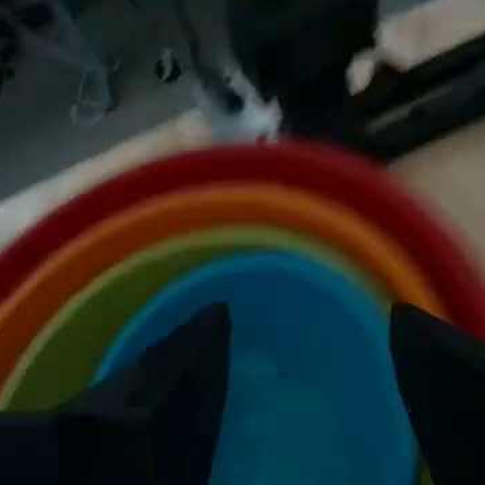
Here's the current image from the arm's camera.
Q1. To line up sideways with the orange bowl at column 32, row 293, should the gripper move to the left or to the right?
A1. left

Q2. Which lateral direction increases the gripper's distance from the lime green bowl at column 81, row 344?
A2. right

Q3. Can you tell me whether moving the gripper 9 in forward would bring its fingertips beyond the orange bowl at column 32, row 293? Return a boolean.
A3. true

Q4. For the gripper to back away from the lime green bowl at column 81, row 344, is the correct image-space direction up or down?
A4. up

